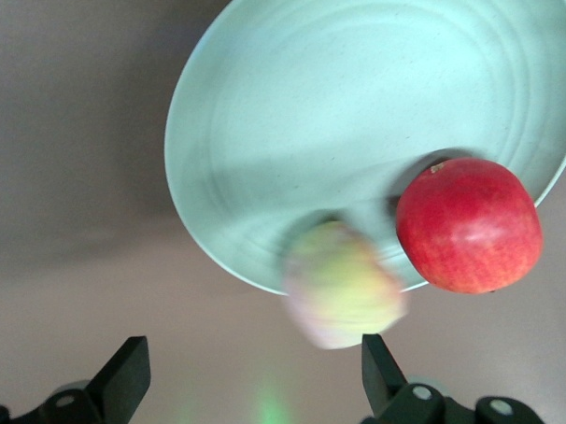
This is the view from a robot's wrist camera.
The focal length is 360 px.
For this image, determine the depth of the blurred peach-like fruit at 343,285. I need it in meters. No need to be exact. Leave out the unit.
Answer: 0.21
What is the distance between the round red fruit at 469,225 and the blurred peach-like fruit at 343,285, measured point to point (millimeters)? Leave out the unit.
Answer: 75
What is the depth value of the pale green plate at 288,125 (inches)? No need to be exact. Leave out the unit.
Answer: 8
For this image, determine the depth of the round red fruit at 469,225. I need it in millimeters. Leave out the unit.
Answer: 189
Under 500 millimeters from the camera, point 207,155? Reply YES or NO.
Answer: YES
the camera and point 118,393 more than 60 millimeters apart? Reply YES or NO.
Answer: YES
